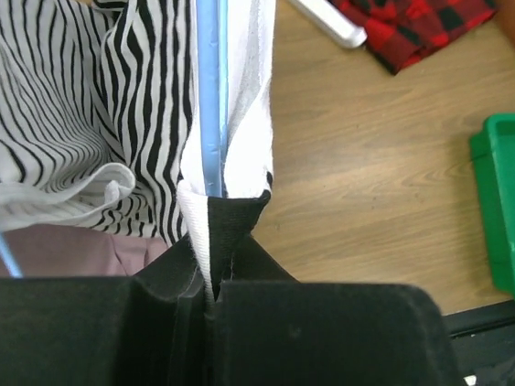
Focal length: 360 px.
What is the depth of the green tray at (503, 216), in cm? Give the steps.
Physical size ≈ 23.2 cm
Edge pixels: (499, 114), (499, 288)
Apparent size = 288 − 114 = 174 px
Distance from the camera = focal length × physical size ÷ apparent size = 360 × 23.2 ÷ 174 = 48.0 cm
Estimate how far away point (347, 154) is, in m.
0.52
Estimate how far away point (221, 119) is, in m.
0.10
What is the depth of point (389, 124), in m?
0.53
